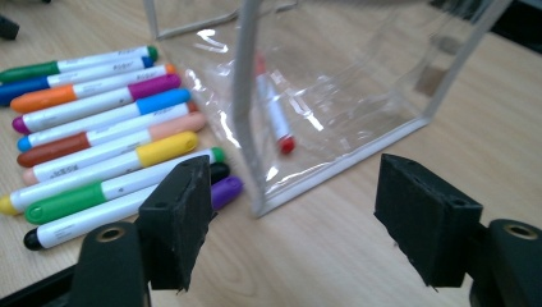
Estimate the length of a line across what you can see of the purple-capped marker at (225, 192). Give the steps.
Actual size ~ 1.6 cm
Endpoints: (218, 182), (231, 199)
Apparent size = sqrt((231 - 218)**2 + (199 - 182)**2) = 21 px
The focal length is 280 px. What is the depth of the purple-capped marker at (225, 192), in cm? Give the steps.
Depth = focal length * actual size / apparent size = 280 * 1.6 / 21 = 21.3 cm
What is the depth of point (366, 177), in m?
0.236
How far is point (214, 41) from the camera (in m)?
0.323
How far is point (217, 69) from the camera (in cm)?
29.6
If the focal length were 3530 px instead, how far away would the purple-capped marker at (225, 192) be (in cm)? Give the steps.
Depth = focal length * actual size / apparent size = 3530 * 1.6 / 21 = 269.0 cm
